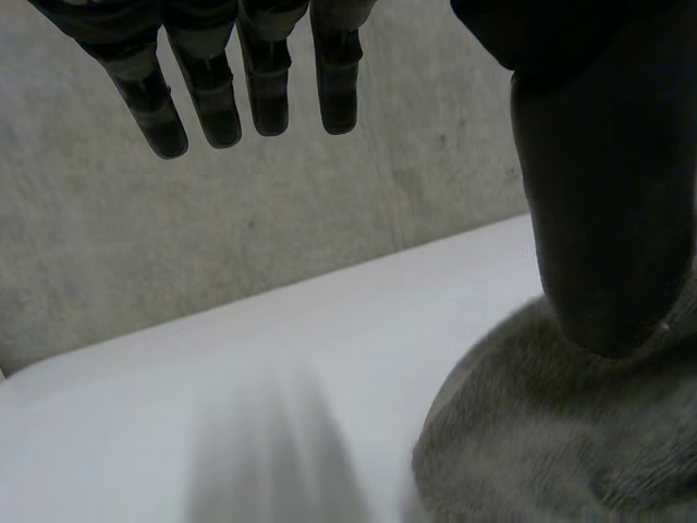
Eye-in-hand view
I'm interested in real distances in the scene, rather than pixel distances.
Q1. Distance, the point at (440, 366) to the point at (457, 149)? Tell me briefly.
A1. approx 40.8 centimeters

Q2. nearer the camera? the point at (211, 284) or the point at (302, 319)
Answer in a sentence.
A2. The point at (302, 319) is nearer the lens.

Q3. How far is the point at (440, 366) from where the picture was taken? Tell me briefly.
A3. 36.0 centimeters, roughly.

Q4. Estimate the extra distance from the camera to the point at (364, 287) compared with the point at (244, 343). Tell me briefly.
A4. Approximately 8.0 centimeters.

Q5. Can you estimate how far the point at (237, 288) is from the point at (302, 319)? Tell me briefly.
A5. Roughly 15.7 centimeters in a straight line.

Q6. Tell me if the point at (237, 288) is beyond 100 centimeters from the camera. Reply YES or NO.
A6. NO

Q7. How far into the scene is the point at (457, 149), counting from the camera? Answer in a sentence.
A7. Its depth is about 65.8 centimeters.

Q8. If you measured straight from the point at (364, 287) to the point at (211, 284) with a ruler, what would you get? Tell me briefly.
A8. Estimated: 21.9 centimeters.

